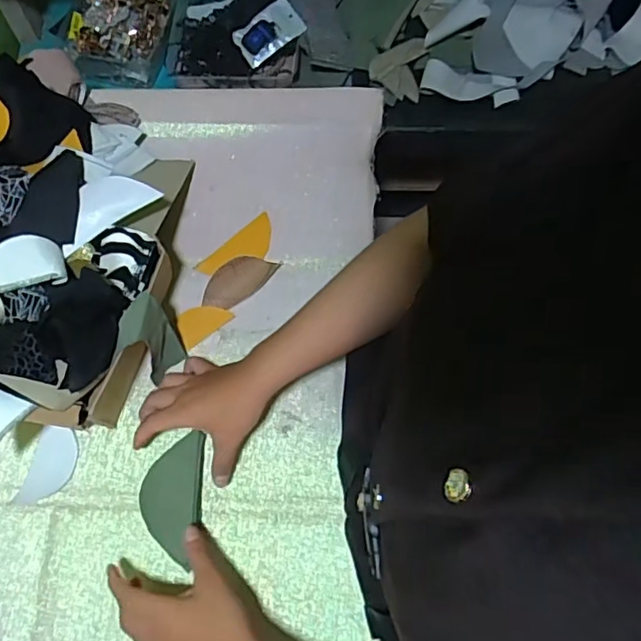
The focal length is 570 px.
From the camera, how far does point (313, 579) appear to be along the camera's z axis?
0.570m

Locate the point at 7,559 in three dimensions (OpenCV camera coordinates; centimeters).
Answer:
(-30.7, 23.2, 54.3)

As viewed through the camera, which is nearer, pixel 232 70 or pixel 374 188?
pixel 374 188

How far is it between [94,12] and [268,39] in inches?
11.09

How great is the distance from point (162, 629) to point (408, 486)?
11.52 inches

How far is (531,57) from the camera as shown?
834 mm

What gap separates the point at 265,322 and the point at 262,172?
0.625ft

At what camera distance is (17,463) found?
56.9 centimetres

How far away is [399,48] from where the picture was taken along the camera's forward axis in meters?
0.870

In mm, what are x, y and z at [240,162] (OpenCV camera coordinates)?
(-102, -198, 690)

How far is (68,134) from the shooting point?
1.971 feet

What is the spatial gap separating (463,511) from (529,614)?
0.043 metres

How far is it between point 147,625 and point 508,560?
35.4cm

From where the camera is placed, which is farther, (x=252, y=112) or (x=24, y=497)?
(x=252, y=112)

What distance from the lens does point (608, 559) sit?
22.0 cm

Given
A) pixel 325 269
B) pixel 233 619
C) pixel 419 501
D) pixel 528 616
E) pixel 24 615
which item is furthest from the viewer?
pixel 325 269

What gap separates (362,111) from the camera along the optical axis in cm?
71.3

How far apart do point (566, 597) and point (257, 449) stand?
1.318 feet

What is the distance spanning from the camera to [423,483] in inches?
11.61

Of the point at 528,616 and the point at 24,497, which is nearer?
the point at 528,616

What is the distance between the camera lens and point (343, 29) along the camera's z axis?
2.849ft

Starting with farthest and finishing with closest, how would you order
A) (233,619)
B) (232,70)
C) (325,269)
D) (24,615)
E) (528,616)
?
(232,70) → (325,269) → (24,615) → (233,619) → (528,616)

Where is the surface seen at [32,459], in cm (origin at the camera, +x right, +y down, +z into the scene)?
(-30.0, 14.3, 57.0)
